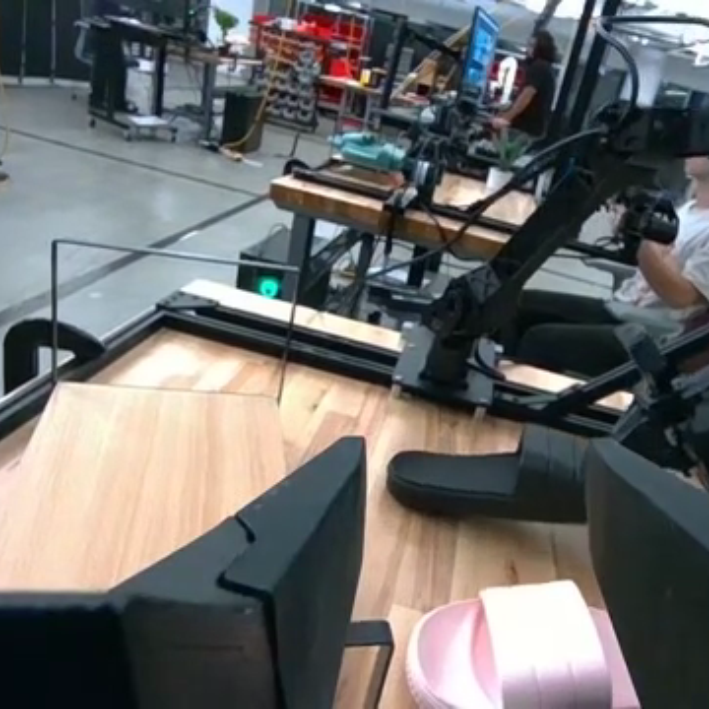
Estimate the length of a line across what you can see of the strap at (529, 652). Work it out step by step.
Real span ≈ 7.0 cm
Opposite edges: (492, 661), (596, 638)
Apparent span = √((596 − 492)² + (661 − 638)²) = 107 px
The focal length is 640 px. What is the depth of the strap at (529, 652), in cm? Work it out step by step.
Depth = focal length × real span / apparent span = 640 × 7.0 / 107 = 41.9 cm
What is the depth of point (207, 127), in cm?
533.4
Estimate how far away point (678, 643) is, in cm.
7.4
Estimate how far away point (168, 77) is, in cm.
542.6
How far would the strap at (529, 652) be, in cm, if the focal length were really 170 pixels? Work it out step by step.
Depth = focal length × real span / apparent span = 170 × 7.0 / 107 = 11.1 cm
